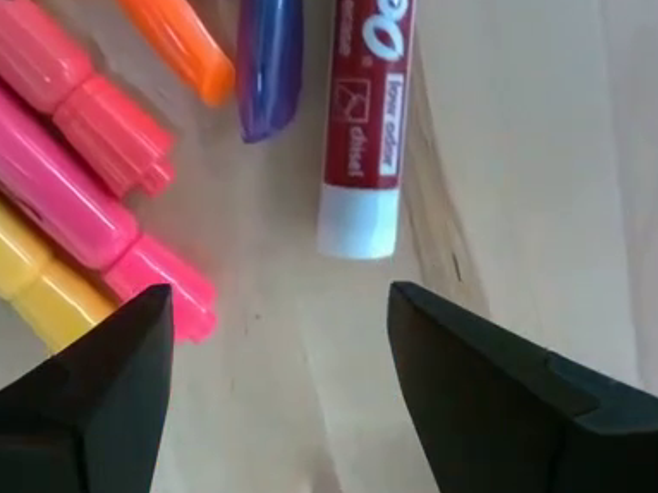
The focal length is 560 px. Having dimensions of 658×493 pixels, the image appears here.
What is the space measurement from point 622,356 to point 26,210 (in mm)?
157

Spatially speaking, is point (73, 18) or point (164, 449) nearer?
point (73, 18)

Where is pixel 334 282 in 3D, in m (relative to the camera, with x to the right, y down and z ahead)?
(0.001, 0.009, 0.146)

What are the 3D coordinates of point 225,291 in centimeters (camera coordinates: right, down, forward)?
(-2.7, 1.1, 14.2)

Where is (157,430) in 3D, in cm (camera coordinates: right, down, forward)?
(-2.7, 2.9, 8.7)

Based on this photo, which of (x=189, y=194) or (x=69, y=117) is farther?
(x=189, y=194)

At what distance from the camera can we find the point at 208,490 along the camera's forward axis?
0.514 feet

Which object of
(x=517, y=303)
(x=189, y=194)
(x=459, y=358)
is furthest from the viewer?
(x=517, y=303)

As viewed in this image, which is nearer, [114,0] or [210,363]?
[114,0]

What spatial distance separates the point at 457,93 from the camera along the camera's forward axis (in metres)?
0.138

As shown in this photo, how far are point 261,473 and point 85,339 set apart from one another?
0.097 m

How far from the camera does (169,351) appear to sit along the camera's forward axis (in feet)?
0.302

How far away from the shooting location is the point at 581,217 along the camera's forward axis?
0.153 metres

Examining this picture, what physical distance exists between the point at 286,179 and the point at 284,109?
0.059 feet

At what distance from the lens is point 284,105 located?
0.126 m

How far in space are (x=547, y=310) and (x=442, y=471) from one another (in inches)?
3.03

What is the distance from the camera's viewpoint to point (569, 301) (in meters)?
0.159

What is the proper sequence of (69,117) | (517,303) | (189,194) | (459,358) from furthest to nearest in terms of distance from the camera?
(517,303)
(189,194)
(69,117)
(459,358)

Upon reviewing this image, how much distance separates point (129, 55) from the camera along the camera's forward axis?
12.1 centimetres

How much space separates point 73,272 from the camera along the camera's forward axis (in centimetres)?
12.4

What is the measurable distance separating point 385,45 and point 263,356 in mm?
82

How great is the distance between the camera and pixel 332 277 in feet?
0.478

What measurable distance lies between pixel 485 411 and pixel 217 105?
0.084 m
